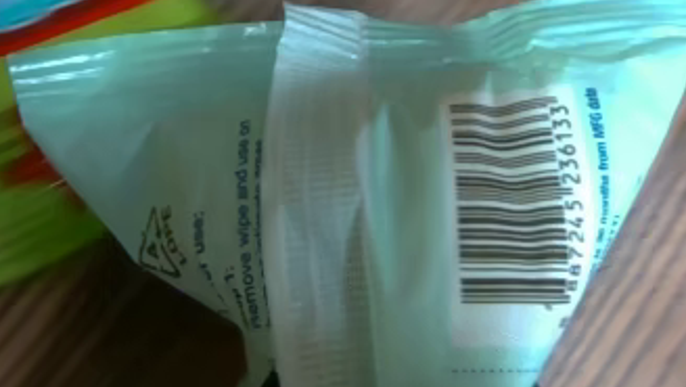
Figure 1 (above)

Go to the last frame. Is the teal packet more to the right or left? Right.
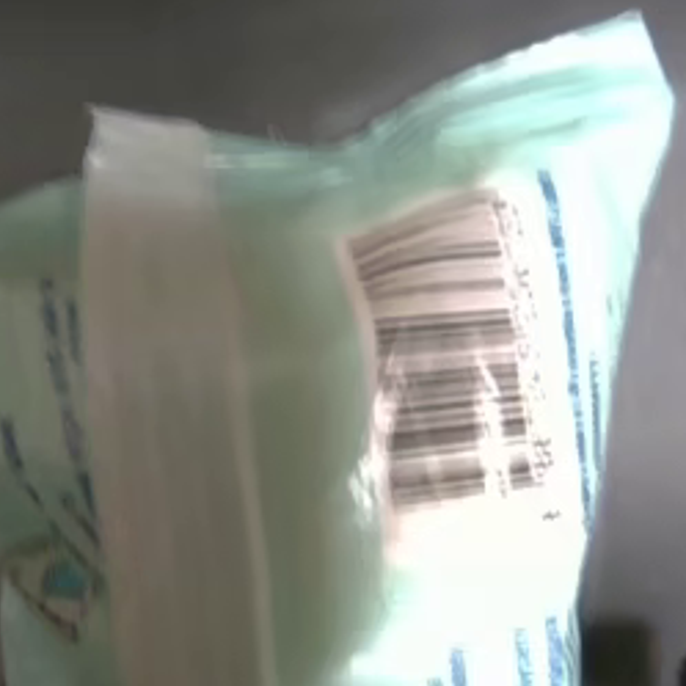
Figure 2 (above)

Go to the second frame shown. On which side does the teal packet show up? Left.
